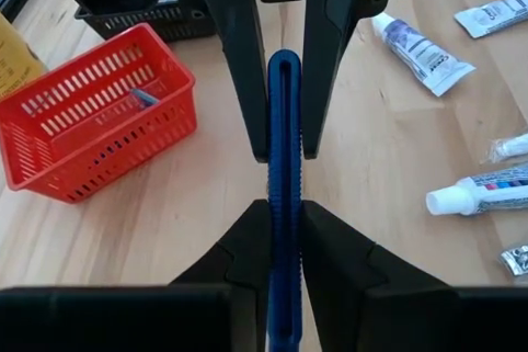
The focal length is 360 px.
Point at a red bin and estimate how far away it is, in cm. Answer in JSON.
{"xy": [81, 132], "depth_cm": 34.1}
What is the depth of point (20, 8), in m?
0.523
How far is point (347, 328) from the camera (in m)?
0.065
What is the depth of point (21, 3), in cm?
52.7
